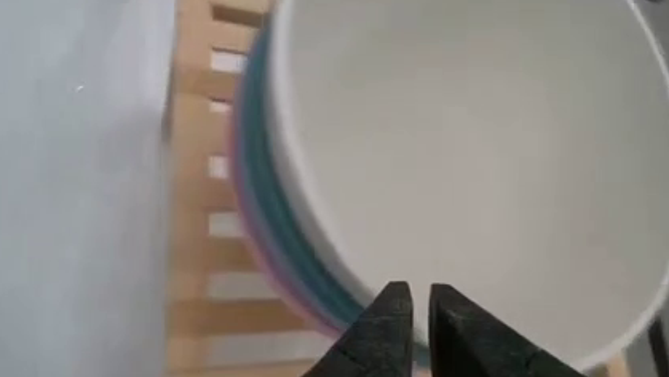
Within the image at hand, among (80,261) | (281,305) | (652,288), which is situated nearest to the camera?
(652,288)

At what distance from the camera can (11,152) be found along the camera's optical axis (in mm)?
383

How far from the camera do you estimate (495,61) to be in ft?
0.662

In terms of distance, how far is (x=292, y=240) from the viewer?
14.5 cm

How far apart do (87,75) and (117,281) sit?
0.166 metres

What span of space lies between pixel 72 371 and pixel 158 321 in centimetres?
6.1

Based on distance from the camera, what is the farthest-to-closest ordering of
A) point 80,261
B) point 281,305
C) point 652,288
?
point 80,261 > point 281,305 > point 652,288

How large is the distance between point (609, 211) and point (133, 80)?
0.377 meters

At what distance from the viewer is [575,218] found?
18.6 cm

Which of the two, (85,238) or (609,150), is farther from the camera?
(85,238)

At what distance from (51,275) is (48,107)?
128mm

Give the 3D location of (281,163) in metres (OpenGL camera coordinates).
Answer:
(-0.014, 0.006, -0.140)

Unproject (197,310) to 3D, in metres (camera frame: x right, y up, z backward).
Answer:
(-0.057, -0.052, -0.219)

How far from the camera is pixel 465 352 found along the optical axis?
0.071 metres

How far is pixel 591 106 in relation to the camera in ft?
0.643

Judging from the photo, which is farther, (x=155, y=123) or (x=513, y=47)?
(x=155, y=123)

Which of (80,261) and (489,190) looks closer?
(489,190)

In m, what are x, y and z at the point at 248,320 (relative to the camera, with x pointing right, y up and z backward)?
(-0.037, -0.057, -0.224)

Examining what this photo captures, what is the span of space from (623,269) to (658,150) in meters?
0.049

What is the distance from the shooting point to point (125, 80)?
1.415ft

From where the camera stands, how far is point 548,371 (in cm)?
6.4

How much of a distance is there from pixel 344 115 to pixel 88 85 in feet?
1.028

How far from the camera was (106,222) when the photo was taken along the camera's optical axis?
0.388 meters
